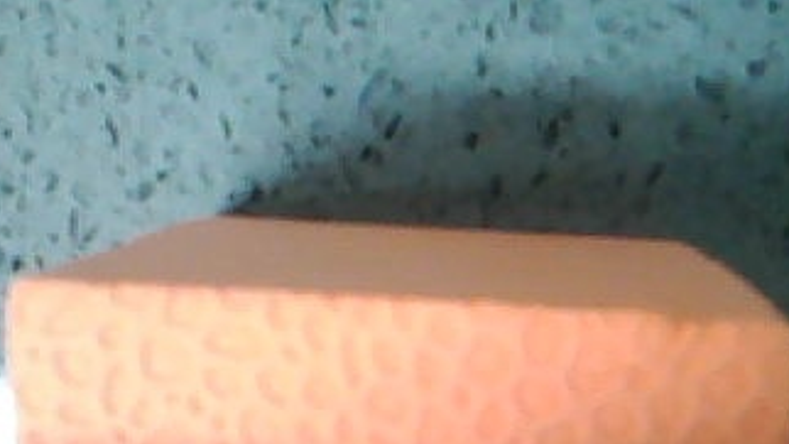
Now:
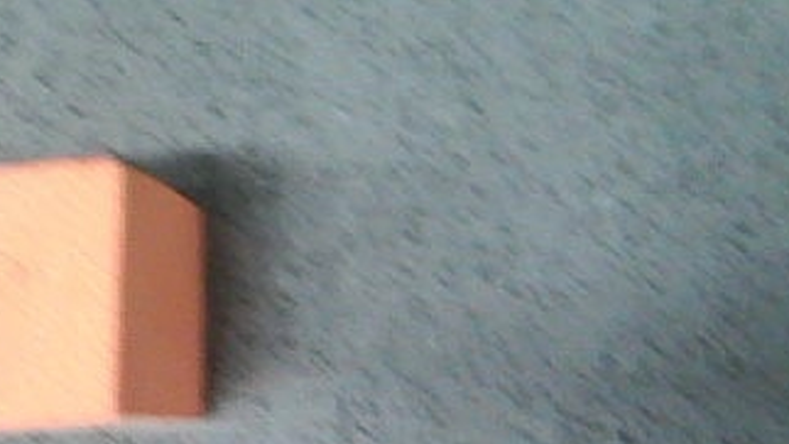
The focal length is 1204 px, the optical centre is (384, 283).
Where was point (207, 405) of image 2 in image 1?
out of view
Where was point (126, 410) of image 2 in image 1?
out of view
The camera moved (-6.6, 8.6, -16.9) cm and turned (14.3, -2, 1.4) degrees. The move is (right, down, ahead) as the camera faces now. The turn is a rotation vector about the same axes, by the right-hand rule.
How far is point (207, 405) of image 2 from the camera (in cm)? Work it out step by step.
In image 1: out of view, so can't triangulate
Estimated depth ≈ 32.3 cm
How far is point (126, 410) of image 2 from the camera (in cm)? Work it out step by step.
In image 1: out of view, so can't triangulate
Estimated depth ≈ 26.8 cm
